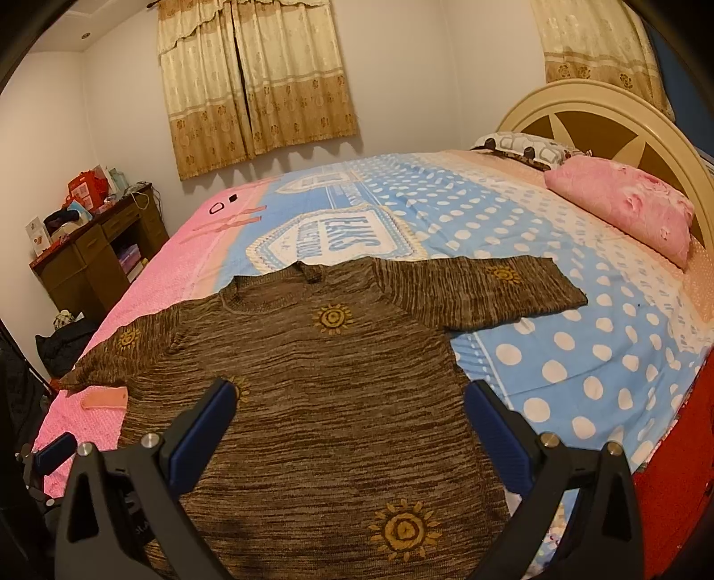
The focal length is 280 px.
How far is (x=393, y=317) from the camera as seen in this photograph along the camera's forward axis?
0.32 m

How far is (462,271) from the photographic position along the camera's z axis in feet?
1.24

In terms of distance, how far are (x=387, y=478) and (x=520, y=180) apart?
0.98 meters

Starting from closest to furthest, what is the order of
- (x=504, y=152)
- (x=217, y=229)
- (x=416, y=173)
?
(x=217, y=229), (x=416, y=173), (x=504, y=152)

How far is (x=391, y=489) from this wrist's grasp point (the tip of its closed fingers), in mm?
117

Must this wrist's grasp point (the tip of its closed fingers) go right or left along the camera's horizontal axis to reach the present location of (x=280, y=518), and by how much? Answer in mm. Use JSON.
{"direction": "left", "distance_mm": 54}

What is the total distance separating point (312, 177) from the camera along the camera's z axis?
1064 mm

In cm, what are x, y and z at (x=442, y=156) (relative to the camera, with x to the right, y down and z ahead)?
(47.2, -73.7, 115.3)

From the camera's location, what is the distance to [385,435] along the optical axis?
21.0 centimetres

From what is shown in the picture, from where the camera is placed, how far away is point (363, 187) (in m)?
0.81

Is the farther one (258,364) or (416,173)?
(416,173)

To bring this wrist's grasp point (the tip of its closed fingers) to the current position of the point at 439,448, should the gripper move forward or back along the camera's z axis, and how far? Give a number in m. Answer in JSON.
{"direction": "forward", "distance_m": 0.062}

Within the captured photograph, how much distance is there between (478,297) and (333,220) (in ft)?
1.30

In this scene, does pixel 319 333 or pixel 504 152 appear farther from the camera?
pixel 504 152

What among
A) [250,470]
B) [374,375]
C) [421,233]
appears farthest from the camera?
[421,233]

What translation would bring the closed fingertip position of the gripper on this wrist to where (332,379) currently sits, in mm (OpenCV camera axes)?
(-17, 37, 137)

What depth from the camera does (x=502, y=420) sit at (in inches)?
3.20

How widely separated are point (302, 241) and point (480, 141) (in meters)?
1.29

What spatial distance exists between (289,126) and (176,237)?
4.839 ft

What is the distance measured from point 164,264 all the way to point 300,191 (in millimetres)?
528

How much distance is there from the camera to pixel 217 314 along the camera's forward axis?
384 mm

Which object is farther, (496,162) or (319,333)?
(496,162)

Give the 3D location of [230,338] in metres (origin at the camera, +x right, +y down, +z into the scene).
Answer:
(-0.157, 0.044, 0.339)

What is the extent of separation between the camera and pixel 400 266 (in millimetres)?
396

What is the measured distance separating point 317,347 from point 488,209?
0.52 metres

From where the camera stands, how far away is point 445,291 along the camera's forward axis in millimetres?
348

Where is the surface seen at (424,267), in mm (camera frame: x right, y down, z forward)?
(114, -56, 394)
